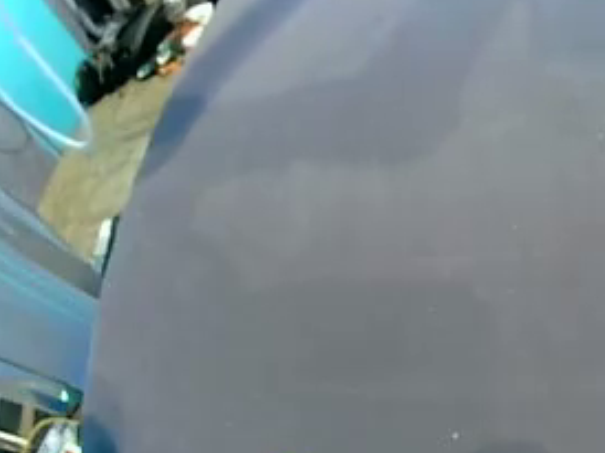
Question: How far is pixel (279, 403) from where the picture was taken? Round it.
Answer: Approximately 36 cm.

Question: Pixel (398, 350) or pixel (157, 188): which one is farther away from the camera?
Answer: Pixel (157, 188).

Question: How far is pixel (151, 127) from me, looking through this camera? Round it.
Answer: Approximately 210 cm.

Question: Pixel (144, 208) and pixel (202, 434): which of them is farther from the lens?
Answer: Pixel (144, 208).

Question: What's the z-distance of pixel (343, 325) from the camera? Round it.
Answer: Approximately 37 cm.

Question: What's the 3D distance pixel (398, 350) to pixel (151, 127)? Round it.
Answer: Approximately 202 cm.

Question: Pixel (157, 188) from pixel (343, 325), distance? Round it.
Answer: Approximately 31 cm.

